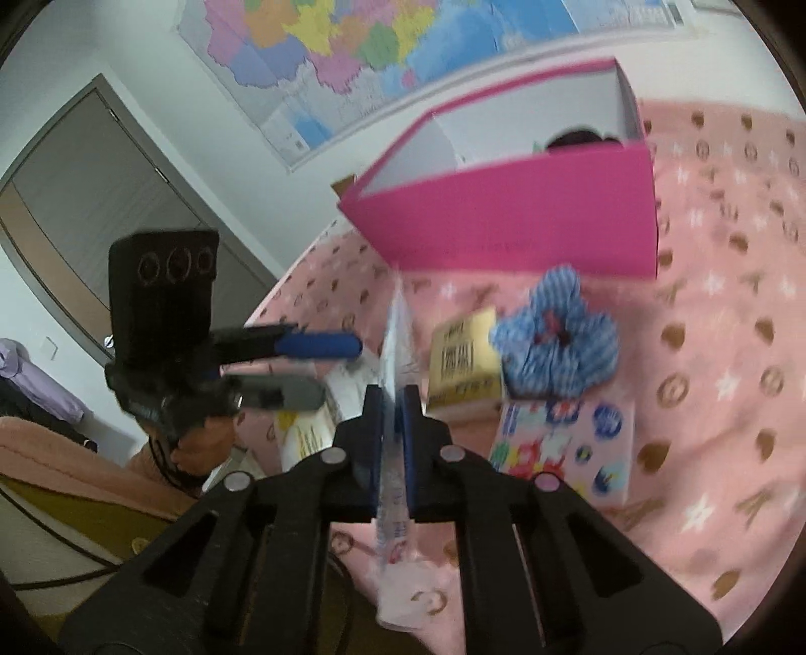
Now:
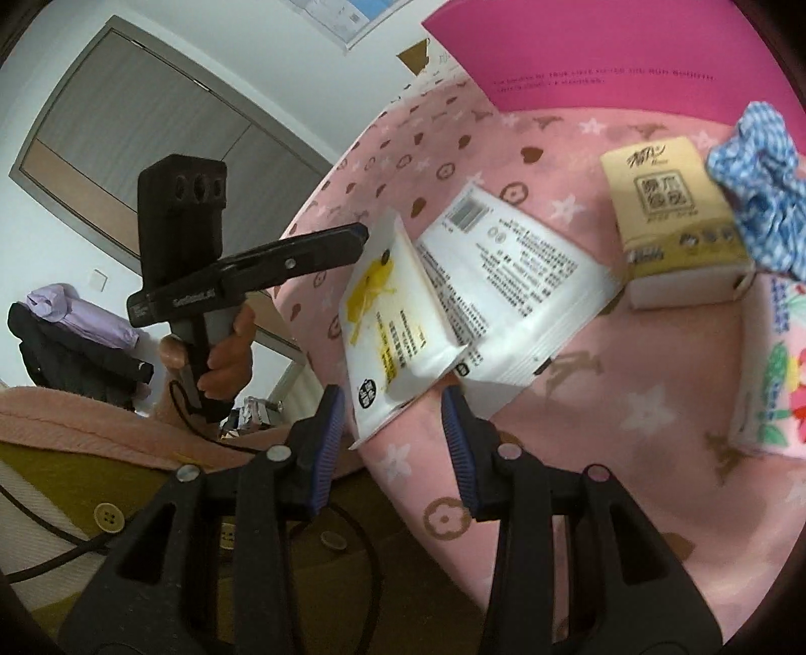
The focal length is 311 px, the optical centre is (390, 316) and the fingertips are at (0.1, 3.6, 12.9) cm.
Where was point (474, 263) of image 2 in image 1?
[353, 398]
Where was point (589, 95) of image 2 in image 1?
[452, 261]
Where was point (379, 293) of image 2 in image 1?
[298, 414]
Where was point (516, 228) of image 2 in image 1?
[378, 376]
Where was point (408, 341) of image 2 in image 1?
[315, 447]
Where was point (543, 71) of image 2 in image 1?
[418, 247]
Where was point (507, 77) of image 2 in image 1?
[394, 248]
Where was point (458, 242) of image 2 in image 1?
[346, 382]
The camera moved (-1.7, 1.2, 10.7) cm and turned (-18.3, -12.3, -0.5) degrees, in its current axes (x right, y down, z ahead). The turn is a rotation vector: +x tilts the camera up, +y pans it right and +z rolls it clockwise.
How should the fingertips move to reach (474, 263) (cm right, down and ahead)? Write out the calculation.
Same point in image 1: (353, 398)
Lens distortion: small
Corrected for the turn = (353, 398) rotated by (18.3, 12.3, 0.5) degrees = (420, 296)
Parallax in x = 420 - 474 = -54 px
Pixels from centre = 420 - 390 = 30 px
Depth = (focal length · move right - pixels from centre · move ahead) / parallax = (311 · (-1.7) - 30 · 10.7) / (-54) = (-528.7 - 321) / (-54) = -849.7 / (-54) = 15.7 cm
Right of the camera ≈ 4.4 cm
Down from the camera ≈ -2.7 cm
Offset = (right, down, depth) - fingertips = (4.4, -2.7, 15.7) - (0.1, 3.6, 12.9) = (4.3, -6.3, 2.8) cm
Between the fingers? no
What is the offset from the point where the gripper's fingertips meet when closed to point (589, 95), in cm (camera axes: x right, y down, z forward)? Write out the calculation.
Same point in image 1: (452, 261)
Lens distortion: too large to triangulate
Estimated depth ≈ 13.4 cm
Right of the camera ≈ 13.2 cm
Down from the camera ≈ -14.6 cm
Offset = (right, down, depth) - fingertips = (13.2, -14.6, 13.4) - (0.1, 3.6, 12.9) = (13.1, -18.2, 0.5) cm
Between the fingers? no
